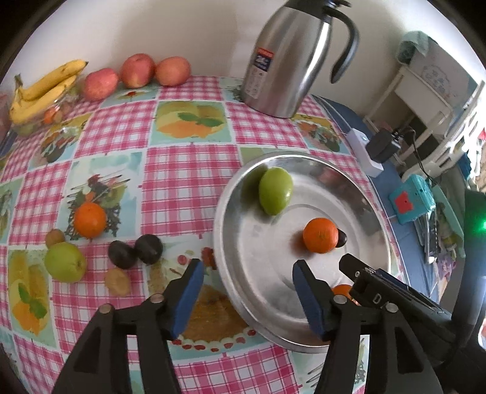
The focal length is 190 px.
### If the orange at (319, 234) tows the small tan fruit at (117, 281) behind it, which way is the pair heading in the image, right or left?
right

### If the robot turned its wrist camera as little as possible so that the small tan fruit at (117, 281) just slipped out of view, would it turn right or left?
right

